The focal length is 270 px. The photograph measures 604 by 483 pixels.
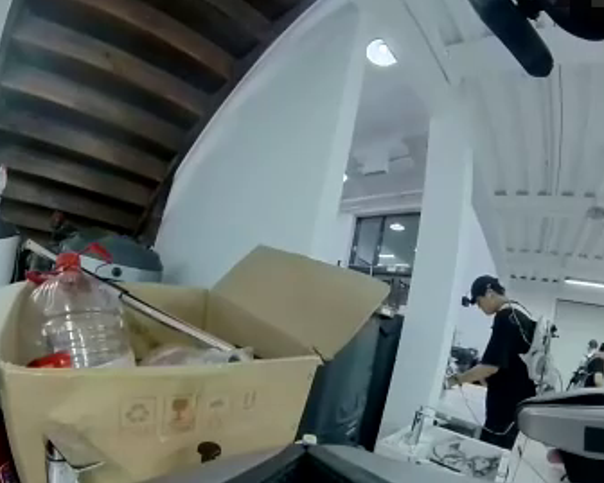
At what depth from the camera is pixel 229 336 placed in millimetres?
784

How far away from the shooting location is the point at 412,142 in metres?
5.47

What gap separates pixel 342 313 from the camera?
62.0 centimetres

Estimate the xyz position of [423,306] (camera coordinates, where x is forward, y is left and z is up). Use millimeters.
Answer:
(1370, -664, -333)

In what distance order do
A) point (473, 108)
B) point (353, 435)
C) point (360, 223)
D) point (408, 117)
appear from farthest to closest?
1. point (360, 223)
2. point (408, 117)
3. point (473, 108)
4. point (353, 435)

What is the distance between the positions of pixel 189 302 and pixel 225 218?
583 millimetres

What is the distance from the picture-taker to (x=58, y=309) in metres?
0.46

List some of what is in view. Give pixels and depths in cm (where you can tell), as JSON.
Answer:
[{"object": "symbol-printed cardboard box", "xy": [171, 412], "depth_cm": 31.8}, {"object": "clear plastic bottle", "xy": [83, 324]}]

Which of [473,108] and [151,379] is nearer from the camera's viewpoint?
[151,379]

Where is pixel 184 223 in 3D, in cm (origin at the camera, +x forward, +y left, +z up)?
(179.8, 79.0, 14.2)

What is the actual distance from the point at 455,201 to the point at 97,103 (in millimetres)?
2100

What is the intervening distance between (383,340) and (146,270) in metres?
1.41

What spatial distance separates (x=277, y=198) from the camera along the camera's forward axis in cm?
109.1

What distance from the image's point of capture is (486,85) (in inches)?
63.07

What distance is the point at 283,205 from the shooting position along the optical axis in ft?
3.44

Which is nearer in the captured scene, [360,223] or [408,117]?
[408,117]

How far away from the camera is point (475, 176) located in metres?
2.38

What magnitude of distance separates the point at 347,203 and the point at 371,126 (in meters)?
3.17
